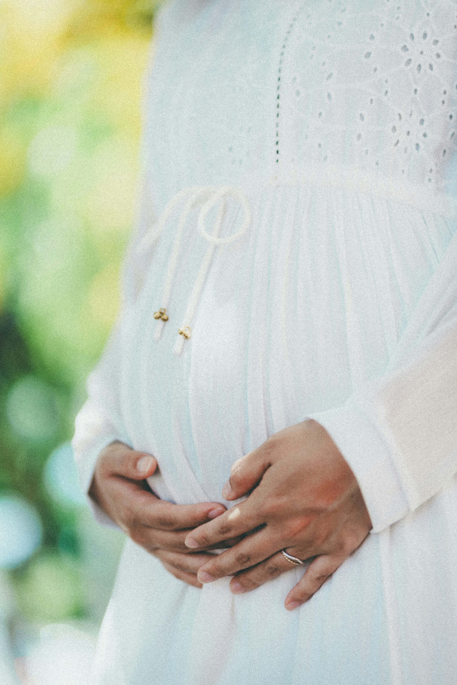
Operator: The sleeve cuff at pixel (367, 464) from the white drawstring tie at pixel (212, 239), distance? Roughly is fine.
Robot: 27cm
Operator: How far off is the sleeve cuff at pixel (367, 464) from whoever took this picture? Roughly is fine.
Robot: 61cm
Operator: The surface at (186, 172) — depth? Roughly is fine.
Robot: 85cm
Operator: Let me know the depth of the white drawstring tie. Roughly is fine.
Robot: 75cm
